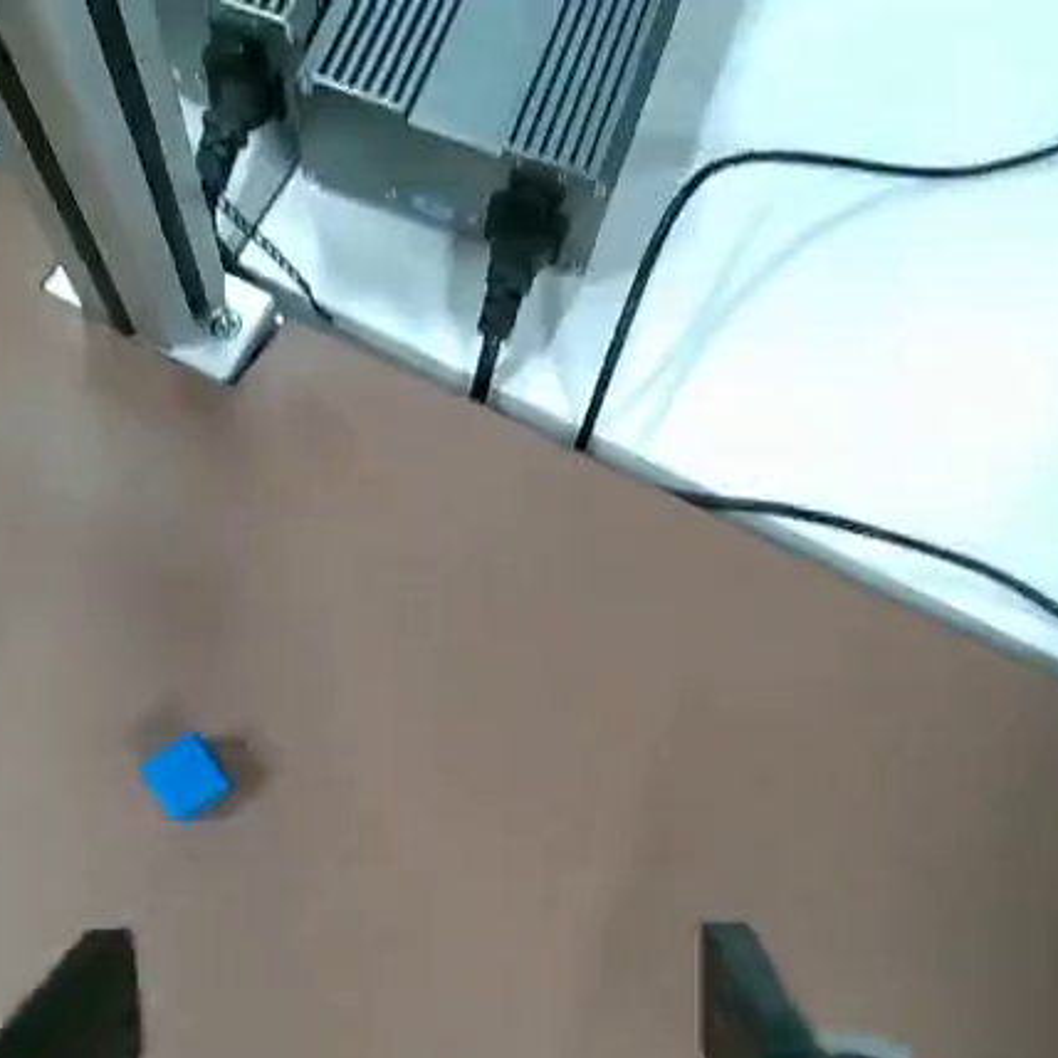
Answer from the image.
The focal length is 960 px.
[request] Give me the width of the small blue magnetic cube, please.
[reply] 0.021 m.
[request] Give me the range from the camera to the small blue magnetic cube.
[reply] 0.304 m.
